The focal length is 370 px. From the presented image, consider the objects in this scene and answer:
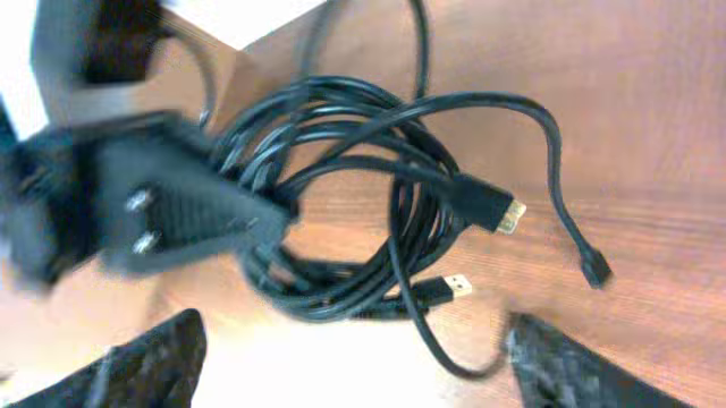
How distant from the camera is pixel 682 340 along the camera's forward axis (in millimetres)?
209

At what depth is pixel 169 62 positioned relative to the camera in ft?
2.778

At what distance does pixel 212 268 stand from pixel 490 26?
0.587m

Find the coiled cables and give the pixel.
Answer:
(353, 204)

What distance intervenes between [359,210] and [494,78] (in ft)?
0.664

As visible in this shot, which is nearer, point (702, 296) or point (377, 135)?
point (377, 135)

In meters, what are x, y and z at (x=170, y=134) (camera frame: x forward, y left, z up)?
(0.173, 0.089, 0.032)

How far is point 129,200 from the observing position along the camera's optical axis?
0.502 feet

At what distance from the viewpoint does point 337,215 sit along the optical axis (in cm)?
46.6

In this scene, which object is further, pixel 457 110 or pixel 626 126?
pixel 457 110

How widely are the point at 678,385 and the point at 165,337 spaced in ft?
0.869

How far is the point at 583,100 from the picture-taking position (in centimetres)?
29.1

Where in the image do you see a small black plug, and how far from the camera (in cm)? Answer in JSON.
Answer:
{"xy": [596, 270], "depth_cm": 24.9}

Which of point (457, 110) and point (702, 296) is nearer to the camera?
point (702, 296)

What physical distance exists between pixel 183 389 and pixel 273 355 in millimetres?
421

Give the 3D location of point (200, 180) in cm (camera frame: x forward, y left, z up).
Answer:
(15.5, 6.7, 0.9)

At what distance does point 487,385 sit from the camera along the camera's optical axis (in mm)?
276

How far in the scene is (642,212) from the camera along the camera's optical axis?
0.790 ft

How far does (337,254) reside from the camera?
44.3cm
